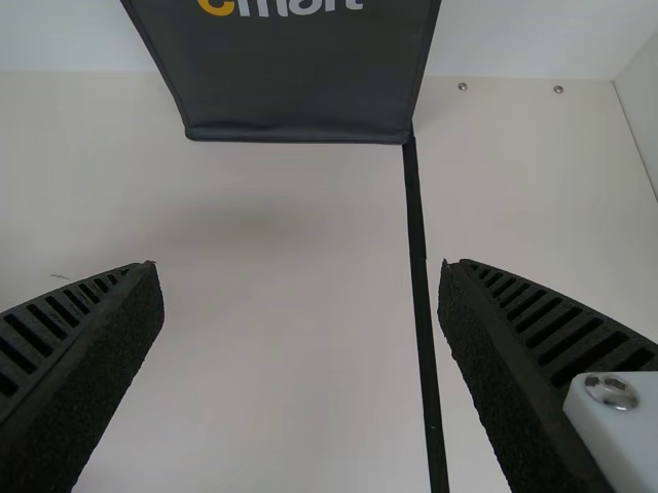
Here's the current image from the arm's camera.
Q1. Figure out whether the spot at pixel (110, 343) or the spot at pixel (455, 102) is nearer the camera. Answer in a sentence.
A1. Looking at the spot at pixel (455, 102) and the spot at pixel (110, 343), the camera sits closer to the spot at pixel (110, 343).

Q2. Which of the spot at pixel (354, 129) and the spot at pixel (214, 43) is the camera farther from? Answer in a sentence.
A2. Looking at the spot at pixel (354, 129) and the spot at pixel (214, 43), the one further back is the spot at pixel (354, 129).

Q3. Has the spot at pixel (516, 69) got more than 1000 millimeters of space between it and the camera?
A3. No

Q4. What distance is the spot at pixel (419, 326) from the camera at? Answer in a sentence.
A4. The distance from the camera to the spot at pixel (419, 326) is 436 millimeters.

